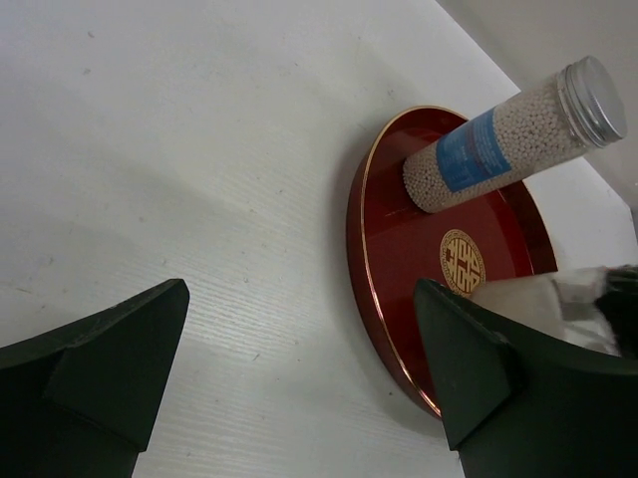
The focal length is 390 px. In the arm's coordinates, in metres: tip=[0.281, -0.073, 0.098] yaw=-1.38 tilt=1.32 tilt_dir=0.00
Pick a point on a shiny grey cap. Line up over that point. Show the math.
Shiny grey cap: pixel (594, 99)
Going straight down, the gripper lands at: (210, 320)
Gap right in the image ≈ 0.159 m
Gap up in the image ≈ 0.124 m
Image right, in the arm's axes = (cos(yaw), sin(yaw)) = (cos(-1.38), sin(-1.38)) = (0.190, -0.982)
Image up, in the arm's axes = (-sin(yaw), cos(yaw)) = (0.982, 0.190)
Move = gap right · image right + gap up · image up = 0.159 · (0.190, -0.982) + 0.124 · (0.982, 0.190) = (0.152, -0.133) m
New position = tip + move = (0.281, -0.073) + (0.152, -0.133) = (0.433, -0.206) m
Length of the move = √(0.152² + (-0.133)²) = 0.202 m
Lined up before moving (within 0.02 m)? 0.202 ≥ 0.02, so no
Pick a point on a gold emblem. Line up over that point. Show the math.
Gold emblem: pixel (462, 261)
Going straight down, the gripper lands at: (210, 320)
Gap right in the image ≈ 0.237 m
Gap up in the image ≈ 0.079 m
Image right, in the arm's axes = (cos(yaw), sin(yaw)) = (cos(-1.38), sin(-1.38)) = (0.190, -0.982)
Image up, in the arm's axes = (-sin(yaw), cos(yaw)) = (0.982, 0.190)
Move = gap right · image right + gap up · image up = 0.237 · (0.190, -0.982) + 0.079 · (0.982, 0.190) = (0.123, -0.218) m
New position = tip + move = (0.281, -0.073) + (0.123, -0.218) = (0.404, -0.291) m
Length of the move = √(0.123² + (-0.218)²) = 0.250 m
Lined up before moving (within 0.02 m)? 0.250 ≥ 0.02, so no
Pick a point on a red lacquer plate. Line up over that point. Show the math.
Red lacquer plate: pixel (492, 238)
Going straight down, the gripper lands at: (210, 320)
Gap right in the image ≈ 0.299 m
Gap up in the image ≈ 0.117 m
Image right, in the arm's axes = (cos(yaw), sin(yaw)) = (cos(-1.38), sin(-1.38)) = (0.190, -0.982)
Image up, in the arm's axes = (-sin(yaw), cos(yaw)) = (0.982, 0.190)
Move = gap right · image right + gap up · image up = 0.299 · (0.190, -0.982) + 0.117 · (0.982, 0.190) = (0.172, -0.271) m
New position = tip + move = (0.281, -0.073) + (0.172, -0.271) = (0.453, -0.344) m
Length of the move = √(0.172² + (-0.271)²) = 0.321 m
Lined up before moving (within 0.02 m)? 0.321 ≥ 0.02, so no
